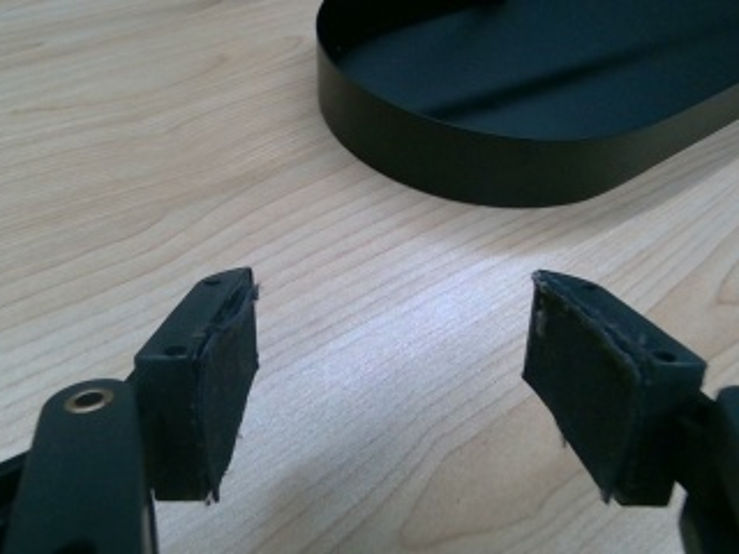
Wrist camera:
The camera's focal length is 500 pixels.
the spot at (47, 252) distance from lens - 16 cm
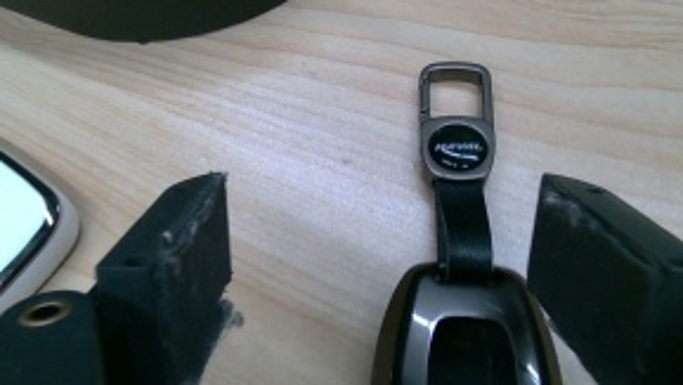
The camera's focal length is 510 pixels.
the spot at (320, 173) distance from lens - 15 cm
